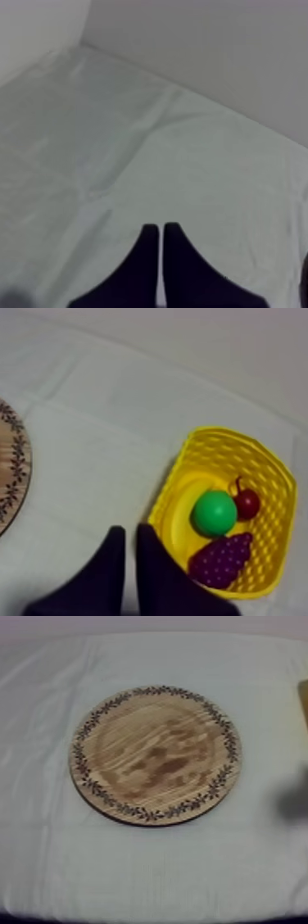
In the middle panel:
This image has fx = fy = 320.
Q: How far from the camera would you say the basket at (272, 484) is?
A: 17.8 inches
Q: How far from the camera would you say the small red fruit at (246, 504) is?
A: 17.8 inches
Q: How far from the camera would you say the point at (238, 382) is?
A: 23.7 inches
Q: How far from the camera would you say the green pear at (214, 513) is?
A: 16.4 inches
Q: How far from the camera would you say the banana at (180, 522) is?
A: 17.5 inches
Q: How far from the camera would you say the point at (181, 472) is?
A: 18.7 inches
